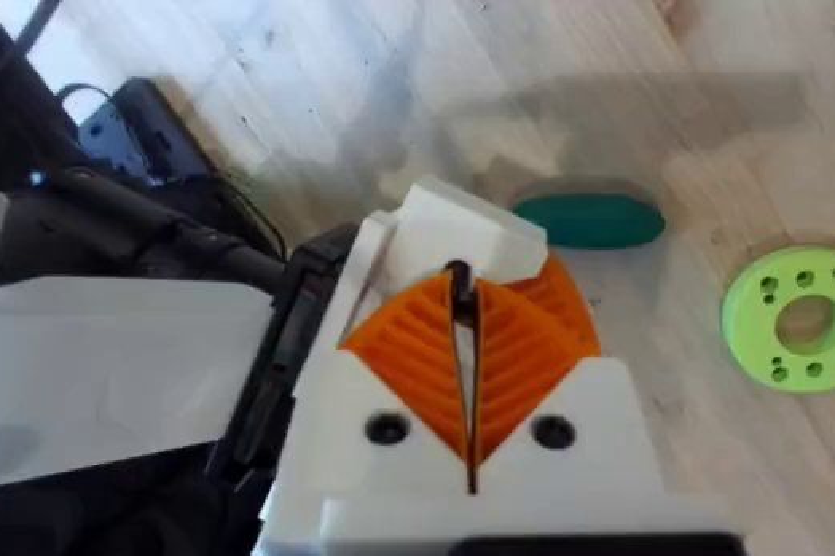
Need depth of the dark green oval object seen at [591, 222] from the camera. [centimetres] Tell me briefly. Roughly 33.8cm.
